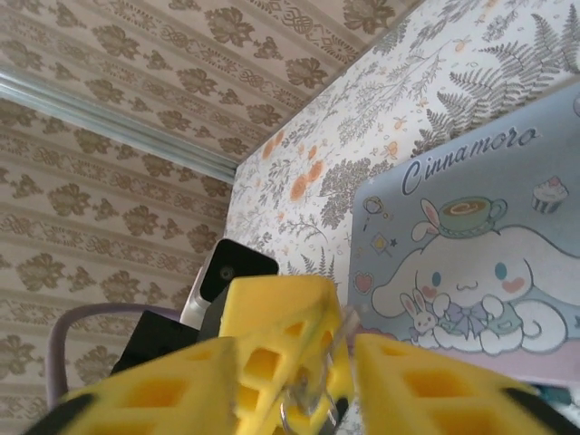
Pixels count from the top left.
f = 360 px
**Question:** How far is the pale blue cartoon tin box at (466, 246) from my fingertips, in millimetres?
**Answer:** 126 millimetres.

